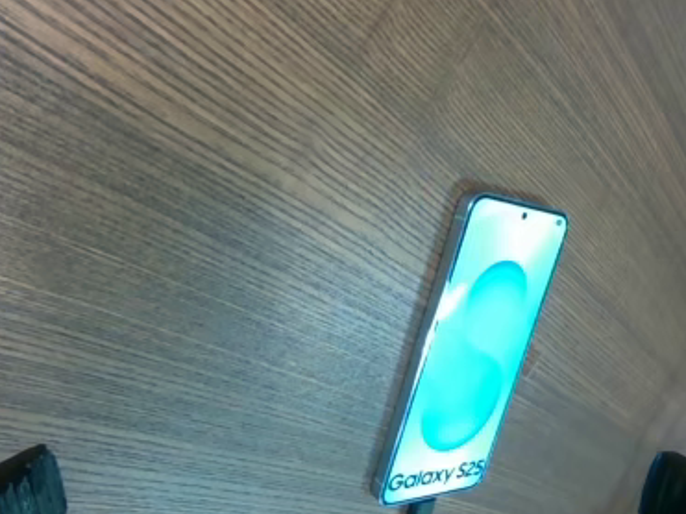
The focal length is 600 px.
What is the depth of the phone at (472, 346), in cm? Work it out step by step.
Physical span ≈ 14.3 cm
Endpoints: (426, 495), (517, 202)
Span in the image = √((517 - 426)² + (495 - 202)²) = 307 px
Depth = focal length · physical span / span in the image = 600 · 14.3 / 307 = 27.9 cm
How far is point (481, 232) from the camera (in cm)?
24.7
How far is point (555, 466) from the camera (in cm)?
37.2
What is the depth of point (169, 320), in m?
0.183
